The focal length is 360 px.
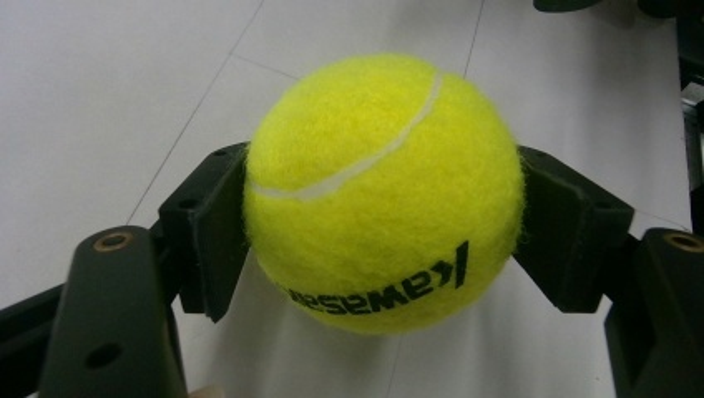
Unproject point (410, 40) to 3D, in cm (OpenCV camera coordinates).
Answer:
(2.7, -7.2, 16.2)

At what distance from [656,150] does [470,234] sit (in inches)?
6.32

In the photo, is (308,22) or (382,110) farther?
(308,22)

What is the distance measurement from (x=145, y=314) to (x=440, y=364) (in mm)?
90

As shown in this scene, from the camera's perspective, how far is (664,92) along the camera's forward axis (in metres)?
0.18

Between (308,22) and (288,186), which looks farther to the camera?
(308,22)

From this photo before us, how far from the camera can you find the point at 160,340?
4.9cm

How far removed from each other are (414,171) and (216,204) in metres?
0.04

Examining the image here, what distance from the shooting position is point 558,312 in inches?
4.97

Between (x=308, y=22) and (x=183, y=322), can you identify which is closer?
(x=183, y=322)

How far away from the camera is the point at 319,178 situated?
6.1 centimetres

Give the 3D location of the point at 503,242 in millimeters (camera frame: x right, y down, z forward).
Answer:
(29, 8, 68)

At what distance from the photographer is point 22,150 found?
0.11 metres

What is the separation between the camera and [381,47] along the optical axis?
0.516 ft

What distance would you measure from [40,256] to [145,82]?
0.218 feet

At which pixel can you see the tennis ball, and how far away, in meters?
(382, 193), 0.058 meters

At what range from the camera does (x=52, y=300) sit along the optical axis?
64mm

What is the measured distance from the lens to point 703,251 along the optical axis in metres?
0.07
